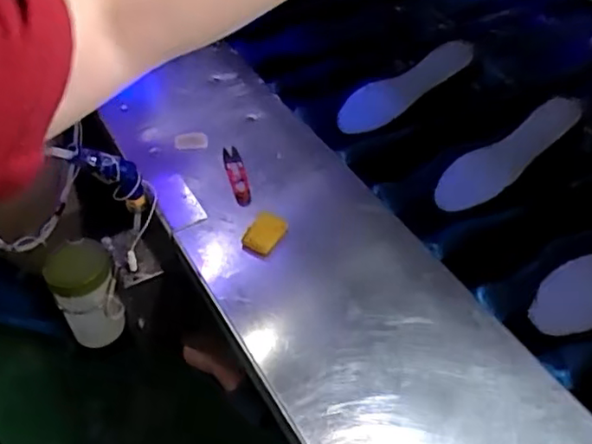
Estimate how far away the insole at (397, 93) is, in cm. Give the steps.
Edge pixels: (336, 124), (473, 53)
Real span ≈ 23.0 cm
Apparent span = √((473 − 336)² + (124 − 53)²) = 154 px
Focal length ≈ 620 px
Distance from the camera = focal length × real span ÷ apparent span = 620 × 23.0 ÷ 154 = 92.6 cm
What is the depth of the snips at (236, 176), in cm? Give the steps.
Edge pixels: (227, 147), (246, 206)
Real span ≈ 7.6 cm
Apparent span = √((246 − 227)² + (206 − 147)²) = 62 px
Distance from the camera = focal length × real span ÷ apparent span = 620 × 7.6 ÷ 62 = 76.0 cm
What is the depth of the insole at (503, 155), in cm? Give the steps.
Edge pixels: (435, 204), (583, 109)
Real span ≈ 22.7 cm
Apparent span = √((583 − 435)² + (204 − 109)²) = 176 px
Distance from the camera = focal length × real span ÷ apparent span = 620 × 22.7 ÷ 176 = 80.0 cm
